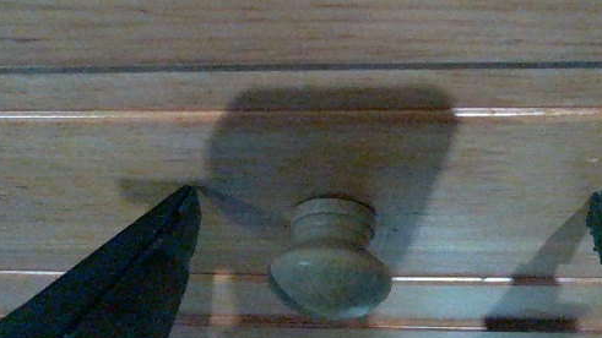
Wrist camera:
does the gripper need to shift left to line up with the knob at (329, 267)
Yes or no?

Yes

